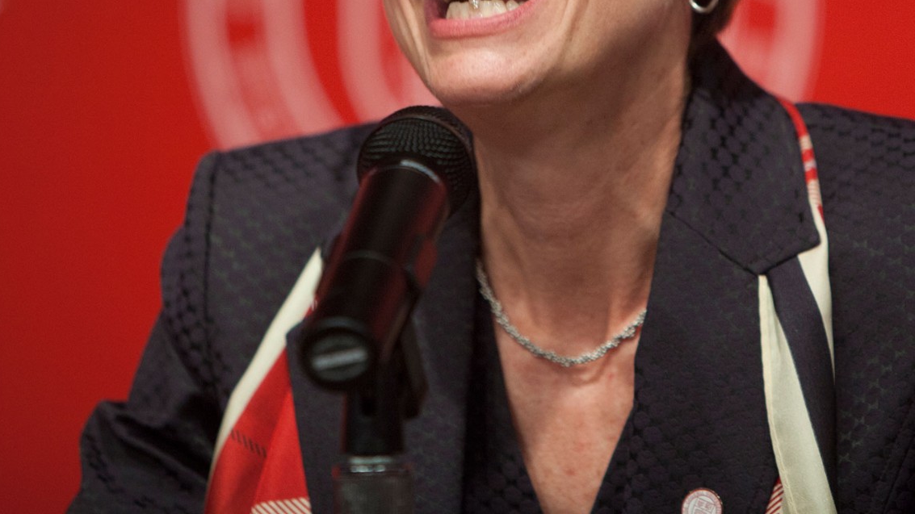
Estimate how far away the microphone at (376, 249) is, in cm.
335.9
